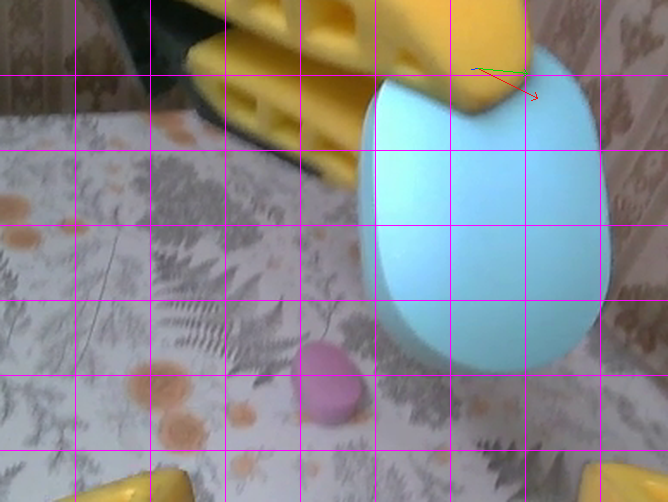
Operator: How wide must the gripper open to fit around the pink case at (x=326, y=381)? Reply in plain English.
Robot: That'd be about 4.8 centimeters.
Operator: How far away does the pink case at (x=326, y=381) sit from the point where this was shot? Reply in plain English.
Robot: I'd say 44.5 centimeters.
